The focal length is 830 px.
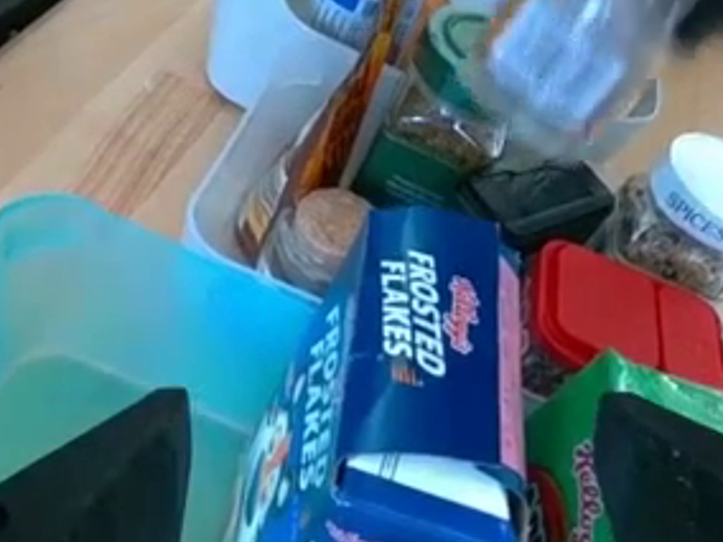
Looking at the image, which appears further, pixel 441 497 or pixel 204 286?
pixel 204 286

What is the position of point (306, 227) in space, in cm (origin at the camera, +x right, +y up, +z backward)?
(-1.8, 1.4, -27.0)

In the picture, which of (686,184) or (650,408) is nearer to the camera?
(650,408)

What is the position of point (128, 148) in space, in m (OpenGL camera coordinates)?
(-0.098, 0.051, -0.346)

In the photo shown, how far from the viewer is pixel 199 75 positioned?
1.279 ft

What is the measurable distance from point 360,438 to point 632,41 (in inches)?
4.54

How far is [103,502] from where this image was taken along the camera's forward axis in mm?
73

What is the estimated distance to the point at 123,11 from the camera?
1.315 feet

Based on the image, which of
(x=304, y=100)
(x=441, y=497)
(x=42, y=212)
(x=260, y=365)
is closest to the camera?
(x=441, y=497)

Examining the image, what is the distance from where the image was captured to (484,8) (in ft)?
1.090

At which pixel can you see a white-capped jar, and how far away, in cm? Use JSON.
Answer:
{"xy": [711, 192], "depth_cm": 27.4}

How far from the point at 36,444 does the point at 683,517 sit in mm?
216

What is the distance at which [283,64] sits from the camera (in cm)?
34.9

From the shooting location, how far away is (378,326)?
162mm

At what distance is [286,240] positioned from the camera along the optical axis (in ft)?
0.897

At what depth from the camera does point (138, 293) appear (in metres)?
0.249

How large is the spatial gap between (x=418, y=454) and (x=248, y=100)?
263 millimetres

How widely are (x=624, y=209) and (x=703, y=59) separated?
35.1 centimetres
